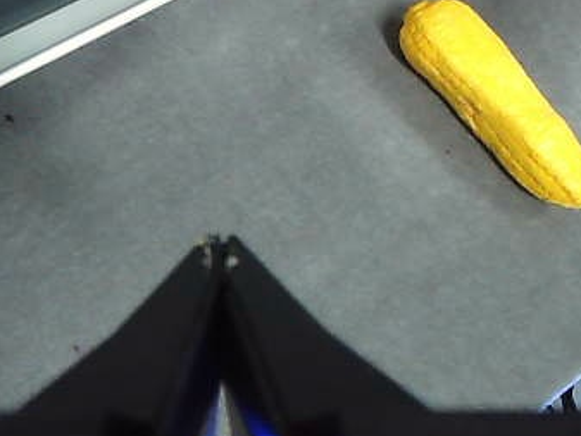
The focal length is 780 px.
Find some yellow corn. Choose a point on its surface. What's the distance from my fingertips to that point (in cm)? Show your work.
Where the fingertips would meet: at (226, 292), depth ≈ 12.3 cm
Yellow corn: at (450, 43), depth ≈ 41.3 cm
Ahead = object depth − fingertip depth = 41.3 − 12.3 = 29.0 cm
Right of the fingertips ≈ 12.1 cm
Down from the fingertips ≈ -6.2 cm
Straight-line distance = √(ahead² + right² + down²) = √(29.0² + 12.1² + (-6.2)²) = 32.0 cm
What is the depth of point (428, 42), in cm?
41.7
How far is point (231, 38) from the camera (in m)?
0.417
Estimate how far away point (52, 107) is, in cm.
37.9
